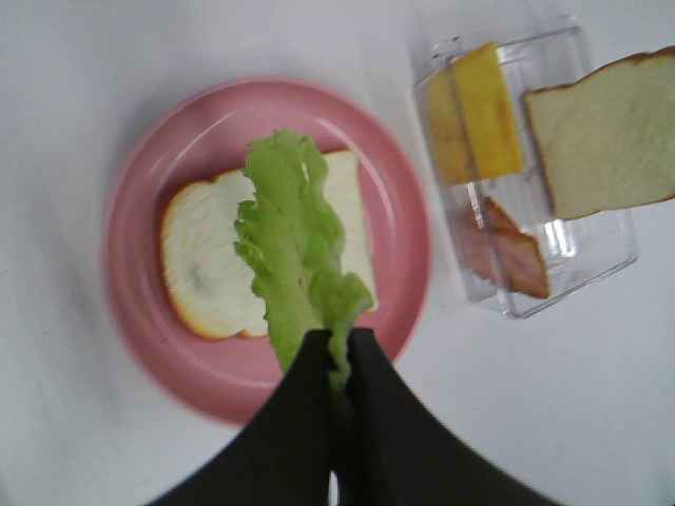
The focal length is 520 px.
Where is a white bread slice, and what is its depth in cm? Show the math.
Position in the image: (603, 129)
Endpoints: (599, 70), (628, 206)
Size in pixels = √((628 − 599)² + (206 − 70)²) = 139 px
Actual size ≈ 10.1 cm
Distance from the camera = focal length × actual size / size in pixels = 520 × 10.1 / 139 = 37.8 cm
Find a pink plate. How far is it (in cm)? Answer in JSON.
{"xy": [226, 378], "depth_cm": 31.9}
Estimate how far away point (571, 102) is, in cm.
40.2
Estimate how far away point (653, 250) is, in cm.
50.2
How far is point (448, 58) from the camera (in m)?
0.35
